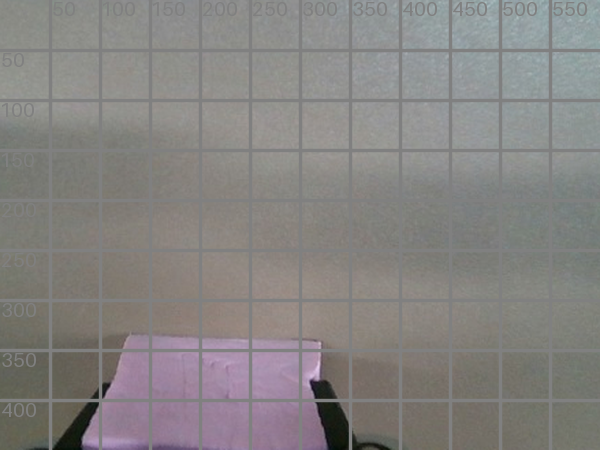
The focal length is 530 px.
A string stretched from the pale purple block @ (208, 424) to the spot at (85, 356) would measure 6.9 centimetres.
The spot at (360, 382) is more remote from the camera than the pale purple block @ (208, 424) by 5.7 centimetres.
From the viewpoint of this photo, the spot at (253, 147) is 15.8 centimetres away.
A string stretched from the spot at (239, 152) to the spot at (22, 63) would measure 6.9 centimetres.
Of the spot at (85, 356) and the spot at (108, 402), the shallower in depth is the spot at (108, 402).
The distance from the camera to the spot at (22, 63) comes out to 14.6 centimetres.
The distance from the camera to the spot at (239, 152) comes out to 15.8 centimetres.
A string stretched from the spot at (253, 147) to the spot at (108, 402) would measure 8.2 centimetres.
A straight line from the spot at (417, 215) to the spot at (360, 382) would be 6.0 centimetres long.
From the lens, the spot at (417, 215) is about 16.8 centimetres away.
